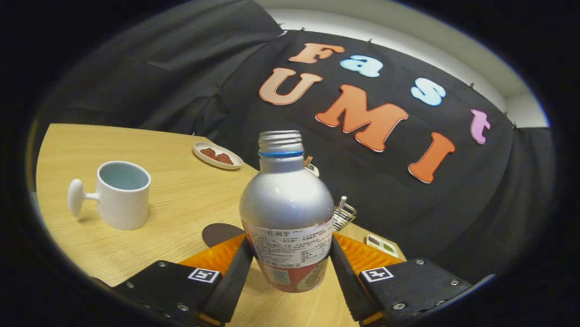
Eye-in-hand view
Give me the depth of the coaster at (217,233).
1. 8.6 centimetres
2. 15.6 centimetres
3. 28.3 centimetres
=> 3
What is the Euclidean distance between the bottle at (286,210) and the table at (170,210)?
1. 28.4 centimetres
2. 18.0 centimetres
=> 1
Give the depth of the bottle at (286,210) relative to the camera.
1. 9.8 centimetres
2. 6.0 centimetres
=> 1
Looking at this photo, what's the depth of the table at (170,210)?
1. 26.9 centimetres
2. 14.8 centimetres
3. 8.2 centimetres
4. 48.9 centimetres
=> 1
